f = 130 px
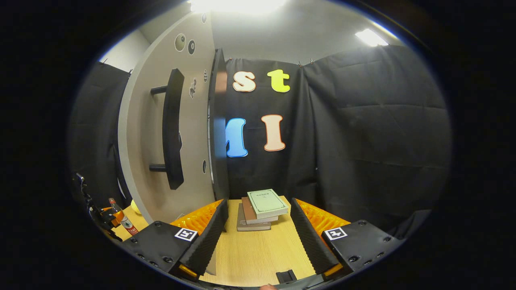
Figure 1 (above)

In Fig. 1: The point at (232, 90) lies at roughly 82 centimetres from the camera.
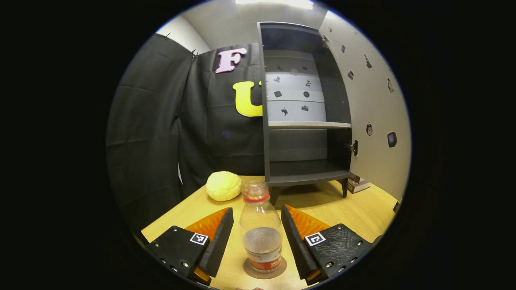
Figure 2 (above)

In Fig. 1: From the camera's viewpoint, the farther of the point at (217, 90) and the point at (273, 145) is the point at (273, 145).
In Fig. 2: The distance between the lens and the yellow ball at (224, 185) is 52 centimetres.
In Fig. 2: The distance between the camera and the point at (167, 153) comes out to 96 centimetres.
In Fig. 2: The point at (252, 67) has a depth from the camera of 92 centimetres.
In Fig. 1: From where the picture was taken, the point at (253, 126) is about 85 centimetres away.
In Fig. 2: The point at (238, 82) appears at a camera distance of 94 centimetres.
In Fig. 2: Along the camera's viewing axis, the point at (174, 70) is 94 centimetres out.
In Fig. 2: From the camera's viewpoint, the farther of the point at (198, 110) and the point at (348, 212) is the point at (198, 110).
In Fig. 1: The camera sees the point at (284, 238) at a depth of 43 centimetres.
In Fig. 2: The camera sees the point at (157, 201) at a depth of 76 centimetres.
